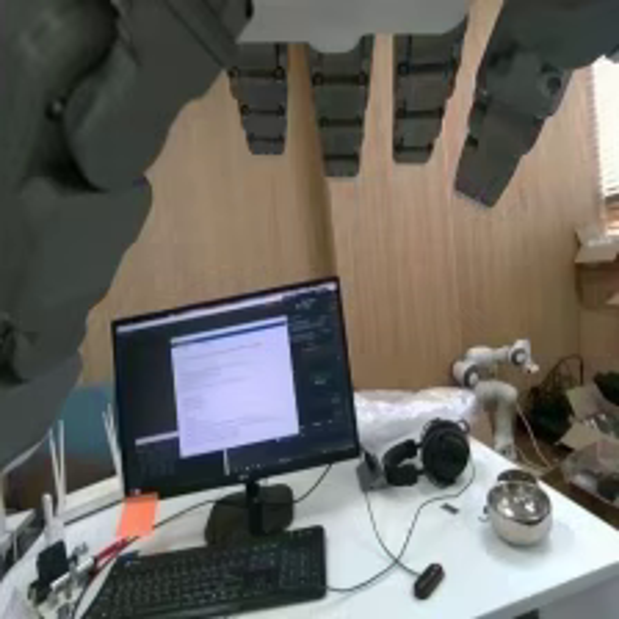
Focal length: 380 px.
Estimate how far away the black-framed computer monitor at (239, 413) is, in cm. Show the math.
Physical span ≈ 53.9 cm
Endpoints: (121, 428), (351, 400)
Span in pixels = √((351 - 121)² + (428 - 400)²) = 232 px
Depth = focal length · physical span / span in pixels = 380 · 53.9 / 232 = 88.3 cm
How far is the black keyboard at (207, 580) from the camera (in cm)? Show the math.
Physical span ≈ 43.6 cm
Endpoints: (98, 598), (324, 562)
Span in pixels = √((324 - 98)² + (598 - 562)²) = 229 px
Depth = focal length · physical span / span in pixels = 380 · 43.6 / 229 = 72.3 cm
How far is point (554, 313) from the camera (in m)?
3.020
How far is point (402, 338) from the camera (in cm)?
261.9
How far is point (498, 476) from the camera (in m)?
0.851
